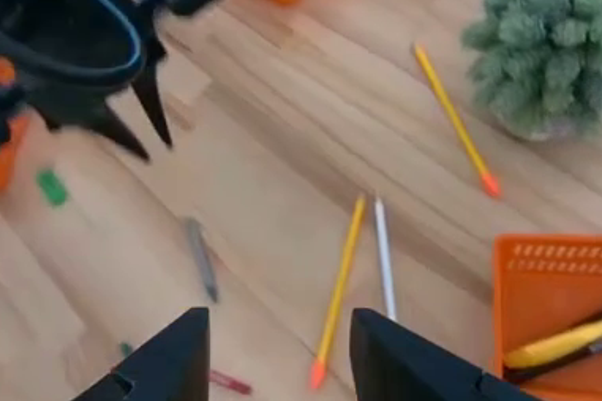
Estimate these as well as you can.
Relative to the plant @ (580, 37), is the yellow pencil @ (321, 362) on the left or the right in the image? -> left
From the stray pencil @ (195, 231), is the gripper toward the right or left edge of the image? -> right
Depth relative to the camera, the stray pencil @ (195, 231) vs the plant @ (580, 37): closer or farther? -> farther
From the yellow pencil @ (321, 362), is the plant @ (580, 37) down or up in the frame? -> up
Would moving the gripper ahead by 13 centimetres carry its fingertips past the yellow pencil @ (321, 362)? Write 1 for yes and 0 for no. -> 0
